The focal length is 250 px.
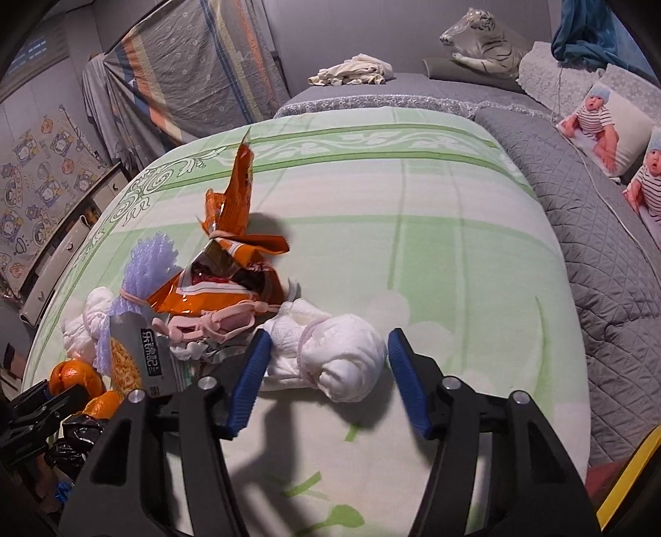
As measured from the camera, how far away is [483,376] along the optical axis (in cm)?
9.8

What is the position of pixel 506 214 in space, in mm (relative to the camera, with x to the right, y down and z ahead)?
(139, -43, 163)

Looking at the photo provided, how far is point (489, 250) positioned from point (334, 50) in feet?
6.830

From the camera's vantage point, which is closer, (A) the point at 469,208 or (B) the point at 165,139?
(A) the point at 469,208

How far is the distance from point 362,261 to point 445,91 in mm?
1334

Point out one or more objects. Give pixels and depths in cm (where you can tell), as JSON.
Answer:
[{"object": "crumpled cream cloth", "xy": [351, 70], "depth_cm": 117.3}, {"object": "grey quilted cover", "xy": [598, 231]}, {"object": "white tiger plush", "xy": [483, 37]}]

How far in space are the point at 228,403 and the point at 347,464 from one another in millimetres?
63

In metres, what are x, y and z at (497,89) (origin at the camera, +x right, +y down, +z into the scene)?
(1.056, -1.136, 1.033)

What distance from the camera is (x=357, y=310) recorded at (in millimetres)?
139

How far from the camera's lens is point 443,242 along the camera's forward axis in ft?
0.505

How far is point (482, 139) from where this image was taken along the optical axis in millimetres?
261

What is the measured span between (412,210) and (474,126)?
0.862ft

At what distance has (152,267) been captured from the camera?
0.161 meters

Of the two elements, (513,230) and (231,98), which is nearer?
(513,230)

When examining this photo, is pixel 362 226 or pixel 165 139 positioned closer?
pixel 362 226

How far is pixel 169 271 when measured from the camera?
0.591 ft

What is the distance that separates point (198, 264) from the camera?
0.145 meters

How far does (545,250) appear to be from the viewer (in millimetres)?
142
